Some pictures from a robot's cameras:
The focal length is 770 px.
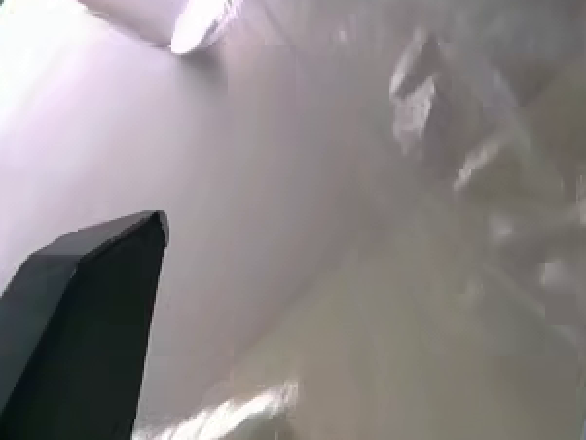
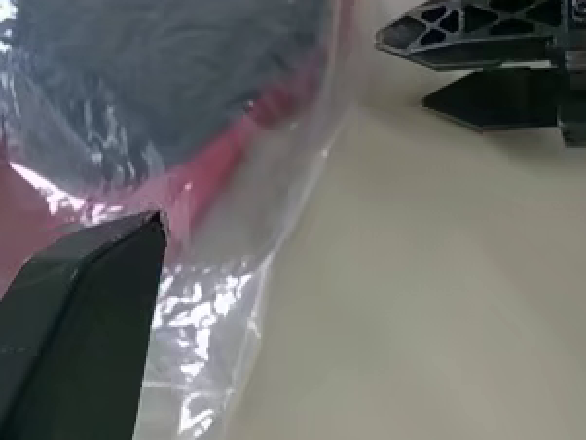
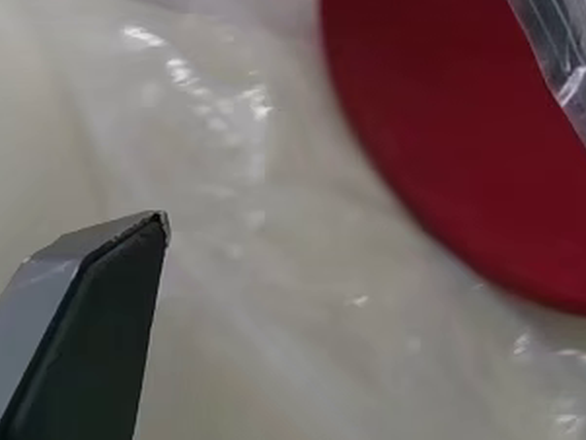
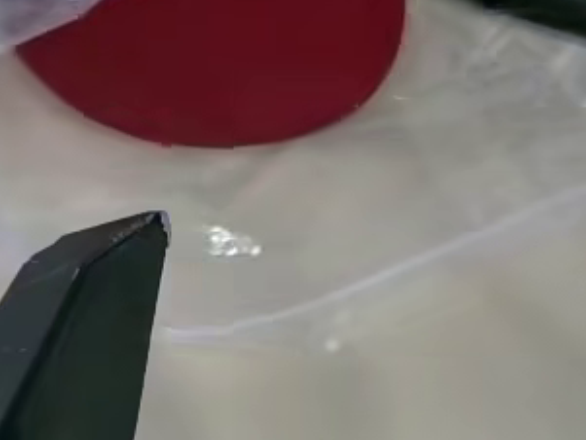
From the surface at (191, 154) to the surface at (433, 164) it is 3.1 inches.
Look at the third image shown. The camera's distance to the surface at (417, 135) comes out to 7.2 inches.
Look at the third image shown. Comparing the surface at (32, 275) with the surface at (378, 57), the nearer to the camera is the surface at (32, 275).
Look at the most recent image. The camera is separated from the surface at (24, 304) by 2.9 inches.
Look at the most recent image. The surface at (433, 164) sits 10.0 inches from the camera.
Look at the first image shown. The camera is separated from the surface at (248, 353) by 7.9 inches.
